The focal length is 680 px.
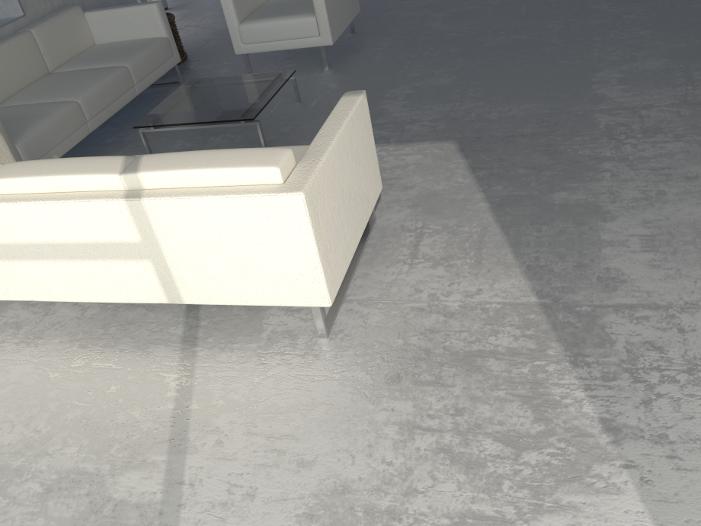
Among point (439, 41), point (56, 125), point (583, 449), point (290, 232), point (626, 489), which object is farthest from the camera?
point (439, 41)

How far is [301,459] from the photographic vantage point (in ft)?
6.37

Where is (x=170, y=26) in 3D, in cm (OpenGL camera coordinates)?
(-143, 187, -540)

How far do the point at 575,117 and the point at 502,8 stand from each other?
2.14 m

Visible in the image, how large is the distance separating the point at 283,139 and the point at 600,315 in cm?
225

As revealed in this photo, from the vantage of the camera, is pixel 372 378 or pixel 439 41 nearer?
pixel 372 378

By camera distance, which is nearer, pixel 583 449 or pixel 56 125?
pixel 583 449

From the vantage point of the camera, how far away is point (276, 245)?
2147 mm

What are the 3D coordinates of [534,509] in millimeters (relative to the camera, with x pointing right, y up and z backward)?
(459, -615, -1673)

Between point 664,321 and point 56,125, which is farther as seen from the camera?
point 56,125

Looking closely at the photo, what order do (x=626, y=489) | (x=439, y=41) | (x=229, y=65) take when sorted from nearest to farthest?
(x=626, y=489)
(x=439, y=41)
(x=229, y=65)

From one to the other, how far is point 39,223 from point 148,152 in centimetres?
178

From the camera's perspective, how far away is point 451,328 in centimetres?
229

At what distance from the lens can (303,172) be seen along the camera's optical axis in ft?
6.95

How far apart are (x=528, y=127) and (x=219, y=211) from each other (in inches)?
75.8

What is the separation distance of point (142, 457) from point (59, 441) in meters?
0.33

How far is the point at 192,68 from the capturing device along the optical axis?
537cm

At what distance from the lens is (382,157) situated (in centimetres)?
345

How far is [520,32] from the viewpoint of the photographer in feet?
15.3

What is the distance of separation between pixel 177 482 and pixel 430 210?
61.6 inches

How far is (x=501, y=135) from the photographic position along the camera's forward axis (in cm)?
341

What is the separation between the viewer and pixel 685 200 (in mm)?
2647

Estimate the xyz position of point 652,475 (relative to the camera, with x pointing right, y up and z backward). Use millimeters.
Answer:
(763, -536, -1690)
